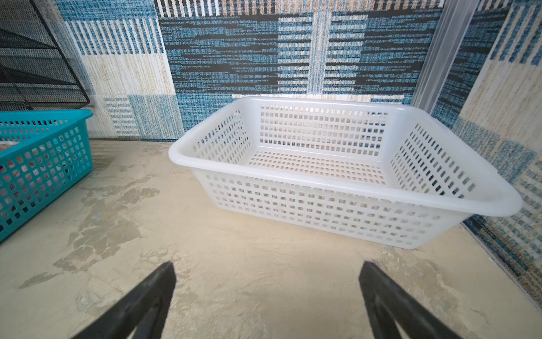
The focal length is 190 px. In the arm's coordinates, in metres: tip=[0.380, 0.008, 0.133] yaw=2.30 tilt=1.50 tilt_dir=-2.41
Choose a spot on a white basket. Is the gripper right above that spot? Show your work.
White basket: pixel (364, 171)
Spot straight below the gripper: below the image
Error right in the image ~ 0.184 m
Error up in the image ~ 0.249 m
Image right, in the arm's axes = (cos(yaw), sin(yaw)) = (cos(2.30), sin(2.30)) = (-0.666, 0.746)
Image up, in the arm's axes = (-sin(yaw), cos(yaw)) = (-0.746, -0.666)
Move = error right * image right + error up * image up = 0.184 * (-0.666, 0.746) + 0.249 * (-0.746, -0.666) = (-0.308, -0.029) m
Target = tip + move = (0.380, 0.008) + (-0.308, -0.029) = (0.072, -0.021) m
Length of the move = sqrt((-0.308)**2 + (-0.029)**2) = 0.309 m
Lined up (within 0.02 m)? 0.309 >= 0.02, so no
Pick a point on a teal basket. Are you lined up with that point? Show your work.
Teal basket: pixel (49, 159)
Spot straight below the gripper: below the image
Error right in the image ~ -0.338 m
Error up in the image ~ 0.209 m
Image right, in the arm's axes = (cos(yaw), sin(yaw)) = (cos(2.30), sin(2.30)) = (-0.666, 0.746)
Image up, in the arm's axes = (-sin(yaw), cos(yaw)) = (-0.746, -0.666)
Move = error right * image right + error up * image up = -0.338 * (-0.666, 0.746) + 0.209 * (-0.746, -0.666) = (0.069, -0.391) m
Target = tip + move = (0.380, 0.008) + (0.069, -0.391) = (0.449, -0.383) m
Length of the move = sqrt(0.069**2 + (-0.391)**2) = 0.397 m
Lined up (within 0.02 m)? 0.397 >= 0.02, so no
